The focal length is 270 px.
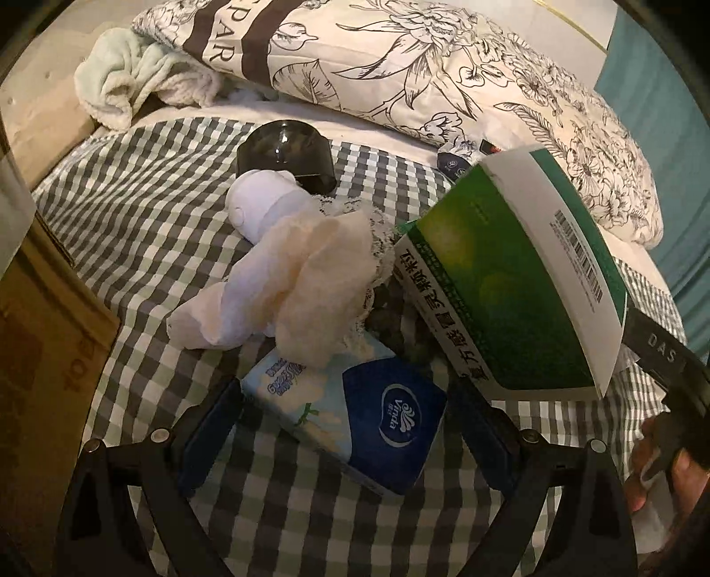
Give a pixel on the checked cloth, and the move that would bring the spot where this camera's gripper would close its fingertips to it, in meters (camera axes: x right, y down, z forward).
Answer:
(146, 221), offset (-0.145, -0.095, 0.024)

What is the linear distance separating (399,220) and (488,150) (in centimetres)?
13.0

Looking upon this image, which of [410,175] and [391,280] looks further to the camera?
[410,175]

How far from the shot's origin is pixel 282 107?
1.034 ft

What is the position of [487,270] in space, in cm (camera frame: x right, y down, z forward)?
(4.9, -1.2, 8.4)

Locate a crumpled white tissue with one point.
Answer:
(292, 284)

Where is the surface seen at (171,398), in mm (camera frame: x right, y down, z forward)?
(-76, 42, 98)

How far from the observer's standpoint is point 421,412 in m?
0.099

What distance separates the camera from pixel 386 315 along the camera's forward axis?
0.143m

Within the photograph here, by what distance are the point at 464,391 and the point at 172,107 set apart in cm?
56.0

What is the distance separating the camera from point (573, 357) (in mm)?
64

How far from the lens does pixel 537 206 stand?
0.065 meters

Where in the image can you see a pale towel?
[129,76]

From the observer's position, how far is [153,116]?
296 millimetres

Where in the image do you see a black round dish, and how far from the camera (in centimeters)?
[284,155], 17.0 centimeters

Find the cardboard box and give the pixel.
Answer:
(49, 355)

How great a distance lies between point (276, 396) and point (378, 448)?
0.041 m

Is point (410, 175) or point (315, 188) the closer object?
point (315, 188)

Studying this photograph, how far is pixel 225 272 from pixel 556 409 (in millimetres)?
218

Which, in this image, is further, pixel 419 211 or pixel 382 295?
pixel 419 211

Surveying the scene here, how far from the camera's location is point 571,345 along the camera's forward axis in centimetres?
6.4

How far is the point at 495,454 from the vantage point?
67 mm
